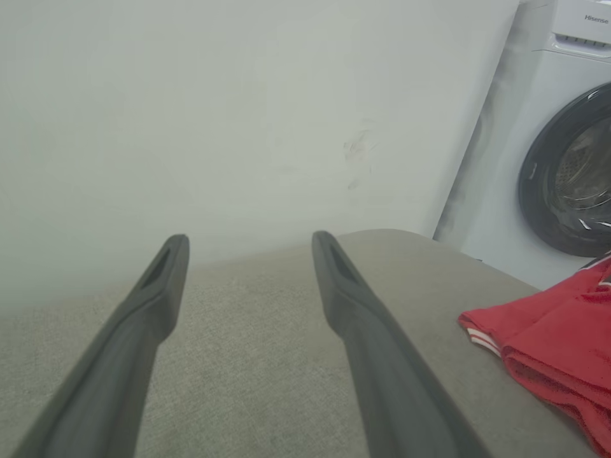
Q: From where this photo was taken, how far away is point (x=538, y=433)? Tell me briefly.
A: The camera sees point (x=538, y=433) at a depth of 9.3 inches.
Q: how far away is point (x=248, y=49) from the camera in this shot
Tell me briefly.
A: Looking through the camera, point (x=248, y=49) is about 18.0 inches away.
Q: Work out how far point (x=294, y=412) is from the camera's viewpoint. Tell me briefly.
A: From the lens, point (x=294, y=412) is about 8.3 inches away.
